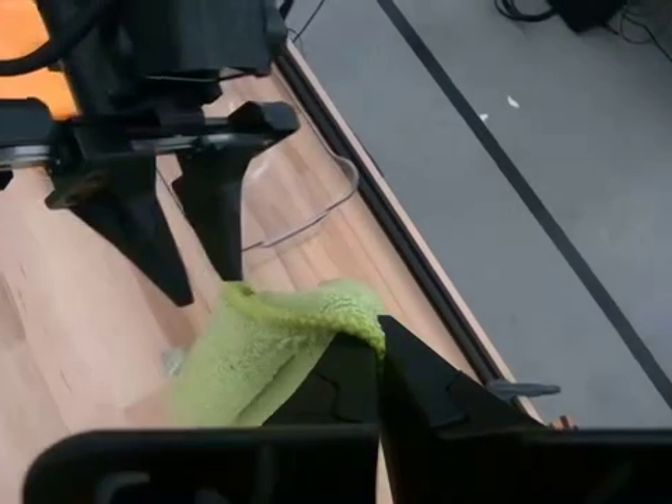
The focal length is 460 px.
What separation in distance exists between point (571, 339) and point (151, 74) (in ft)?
5.574

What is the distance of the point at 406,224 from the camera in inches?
22.29

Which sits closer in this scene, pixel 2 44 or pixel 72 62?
pixel 72 62

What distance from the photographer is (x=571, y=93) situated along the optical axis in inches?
79.53

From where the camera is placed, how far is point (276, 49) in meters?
0.216

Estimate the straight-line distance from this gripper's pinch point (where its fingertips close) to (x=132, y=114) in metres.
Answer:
0.175

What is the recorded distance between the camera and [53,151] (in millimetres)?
193

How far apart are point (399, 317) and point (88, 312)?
0.332 meters

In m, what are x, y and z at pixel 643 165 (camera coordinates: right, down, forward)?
(1.338, -0.375, 1.972)

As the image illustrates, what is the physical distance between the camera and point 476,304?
1.547m

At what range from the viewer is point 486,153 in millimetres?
1786

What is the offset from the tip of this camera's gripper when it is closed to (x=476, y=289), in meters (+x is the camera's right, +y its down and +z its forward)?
(0.472, 0.108, 1.460)

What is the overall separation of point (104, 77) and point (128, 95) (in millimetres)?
15

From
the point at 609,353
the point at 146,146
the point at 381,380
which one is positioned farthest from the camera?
the point at 609,353

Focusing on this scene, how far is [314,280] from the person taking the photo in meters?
0.526

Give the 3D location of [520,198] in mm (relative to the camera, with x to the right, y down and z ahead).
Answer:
(706, -207, 1751)

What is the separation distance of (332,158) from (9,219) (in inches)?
14.32

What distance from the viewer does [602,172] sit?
190.0 cm

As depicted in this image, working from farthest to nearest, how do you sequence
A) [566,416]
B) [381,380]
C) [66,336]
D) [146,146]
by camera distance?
[566,416] → [66,336] → [146,146] → [381,380]

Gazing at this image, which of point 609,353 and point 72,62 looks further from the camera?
point 609,353

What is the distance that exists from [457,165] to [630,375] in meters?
0.967

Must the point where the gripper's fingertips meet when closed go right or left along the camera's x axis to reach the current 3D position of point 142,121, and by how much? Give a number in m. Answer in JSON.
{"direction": "left", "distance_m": 0.104}

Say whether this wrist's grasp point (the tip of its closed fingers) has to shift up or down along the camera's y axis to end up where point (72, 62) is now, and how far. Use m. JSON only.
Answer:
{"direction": "up", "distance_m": 0.109}

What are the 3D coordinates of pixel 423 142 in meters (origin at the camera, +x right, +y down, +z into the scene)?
(0.331, -0.415, 1.730)

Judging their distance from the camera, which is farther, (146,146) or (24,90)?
(24,90)

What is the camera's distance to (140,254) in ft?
0.731

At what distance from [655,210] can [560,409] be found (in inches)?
39.60
